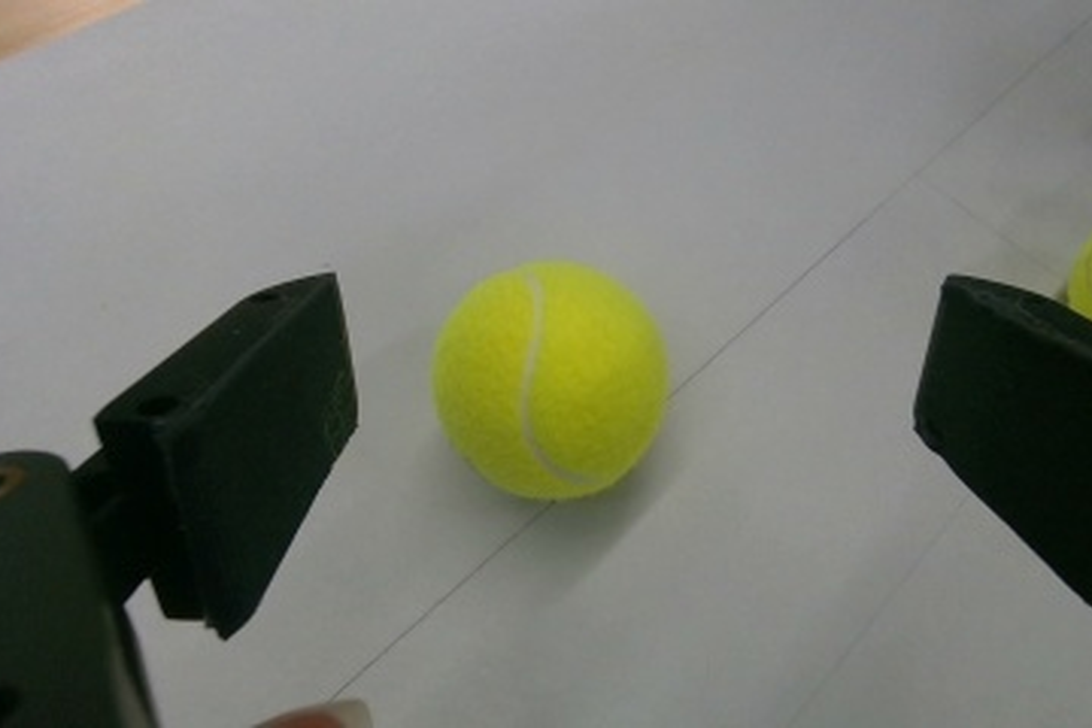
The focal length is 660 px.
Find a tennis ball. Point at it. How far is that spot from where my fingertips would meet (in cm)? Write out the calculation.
Where the fingertips would meet: at (623, 335), depth ~ 10.8 cm
Tennis ball: at (553, 374), depth ~ 16.0 cm
Forward = object depth - fingertip depth = 16.0 - 10.8 = 5.2 cm
Right of the fingertips ~ -1.5 cm
Down from the fingertips ~ 0.7 cm
Distance = sqrt(forward**2 + right**2 + down**2) = sqrt(5.2**2 + (-1.5)**2 + 0.7**2) = 5.5 cm
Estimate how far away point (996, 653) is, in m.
0.196
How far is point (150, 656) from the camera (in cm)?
17.9
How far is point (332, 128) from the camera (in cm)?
27.1
